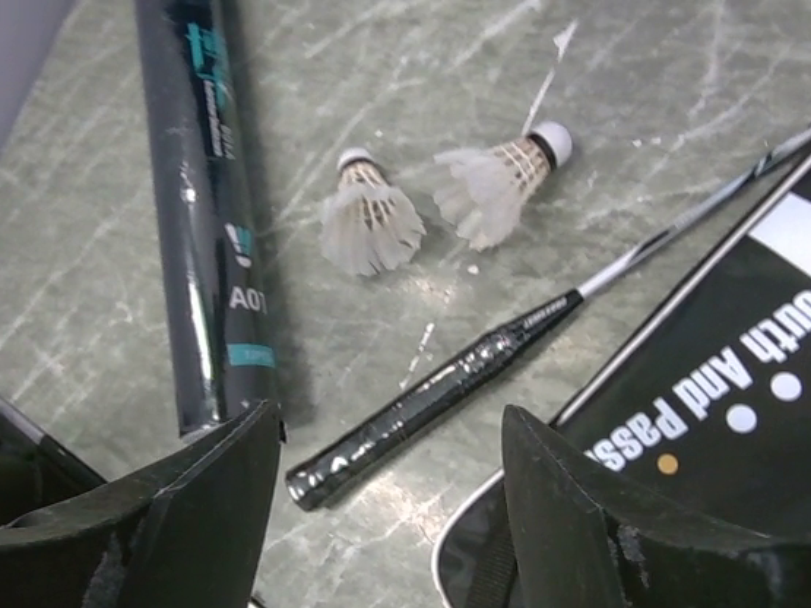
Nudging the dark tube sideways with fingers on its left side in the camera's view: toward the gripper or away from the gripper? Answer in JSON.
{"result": "toward the gripper"}
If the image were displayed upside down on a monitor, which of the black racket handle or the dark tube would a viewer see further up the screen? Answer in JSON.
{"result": "the black racket handle"}
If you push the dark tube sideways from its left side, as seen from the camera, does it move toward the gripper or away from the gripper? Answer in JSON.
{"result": "toward the gripper"}
